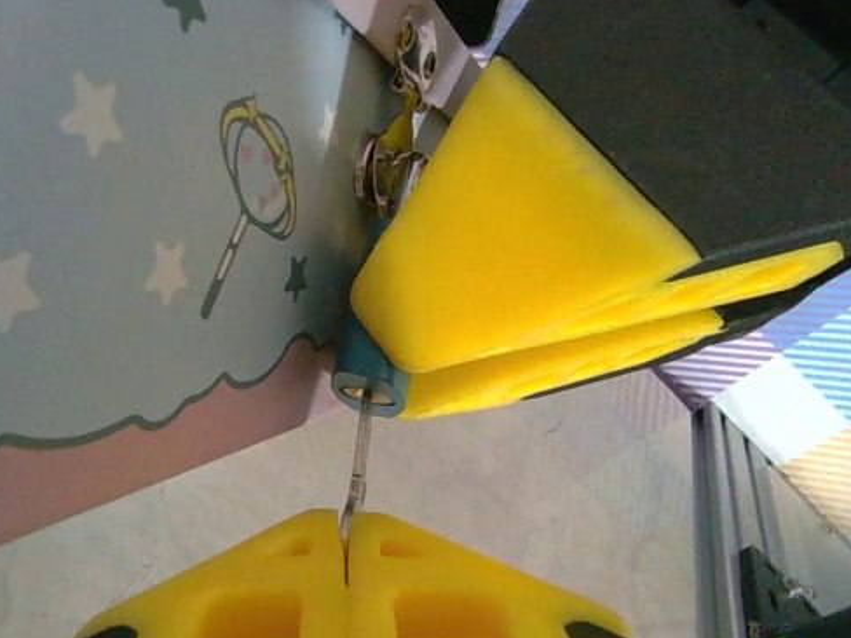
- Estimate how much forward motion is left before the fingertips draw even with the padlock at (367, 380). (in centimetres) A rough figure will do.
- Approximately 1 cm.
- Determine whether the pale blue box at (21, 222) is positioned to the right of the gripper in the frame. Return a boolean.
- False
